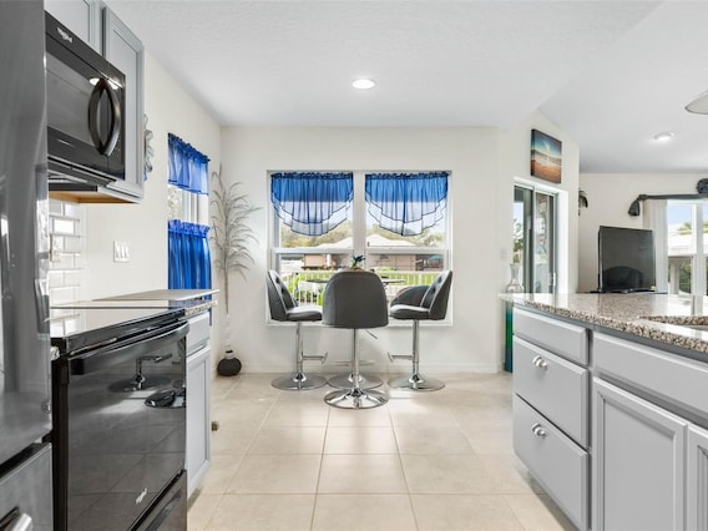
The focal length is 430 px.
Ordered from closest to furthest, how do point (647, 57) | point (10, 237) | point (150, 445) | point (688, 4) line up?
point (10, 237) → point (150, 445) → point (688, 4) → point (647, 57)

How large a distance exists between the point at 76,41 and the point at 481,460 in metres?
2.61

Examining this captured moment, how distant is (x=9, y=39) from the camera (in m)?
0.61

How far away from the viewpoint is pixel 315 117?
4.09m

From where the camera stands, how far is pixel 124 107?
1693mm

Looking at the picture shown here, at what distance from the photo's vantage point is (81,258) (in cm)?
212

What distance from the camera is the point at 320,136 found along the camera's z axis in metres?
4.40

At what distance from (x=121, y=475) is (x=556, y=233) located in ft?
17.3

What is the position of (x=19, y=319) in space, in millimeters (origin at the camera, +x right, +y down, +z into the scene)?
(-491, 79, 641)

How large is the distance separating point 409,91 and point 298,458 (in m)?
2.77

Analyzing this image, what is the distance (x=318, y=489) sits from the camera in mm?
2103

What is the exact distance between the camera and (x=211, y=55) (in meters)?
2.83

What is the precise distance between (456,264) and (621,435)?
3134mm

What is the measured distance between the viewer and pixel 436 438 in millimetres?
2723

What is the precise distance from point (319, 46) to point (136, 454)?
8.01ft

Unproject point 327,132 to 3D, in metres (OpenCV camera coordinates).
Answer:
(-0.27, -1.35, 4.39)

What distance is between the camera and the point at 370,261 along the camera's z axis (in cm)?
452

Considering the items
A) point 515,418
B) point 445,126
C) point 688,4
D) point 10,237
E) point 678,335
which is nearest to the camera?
point 10,237

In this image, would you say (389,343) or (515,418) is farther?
(389,343)

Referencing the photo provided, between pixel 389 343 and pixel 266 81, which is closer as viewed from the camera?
pixel 266 81

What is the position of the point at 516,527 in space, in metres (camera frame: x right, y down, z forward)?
(0.68, 1.09, 1.79)

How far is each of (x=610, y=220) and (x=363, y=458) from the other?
18.5ft

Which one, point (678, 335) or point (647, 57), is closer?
point (678, 335)
